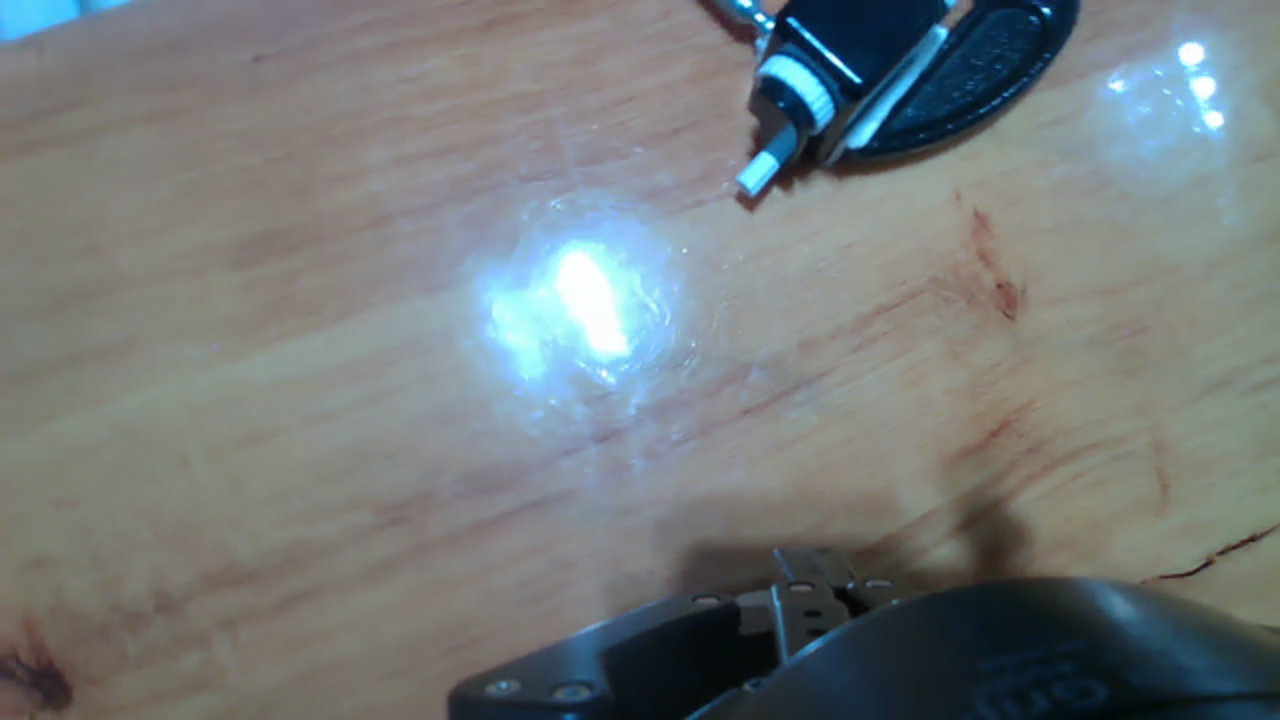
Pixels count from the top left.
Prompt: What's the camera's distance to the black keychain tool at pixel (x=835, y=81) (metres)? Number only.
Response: 0.322

